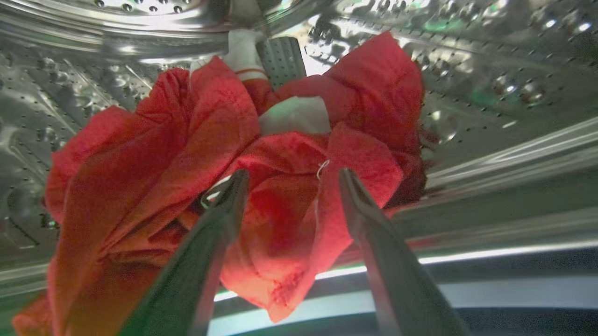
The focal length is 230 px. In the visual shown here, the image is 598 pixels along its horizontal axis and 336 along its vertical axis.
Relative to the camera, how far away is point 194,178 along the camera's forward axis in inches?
5.33
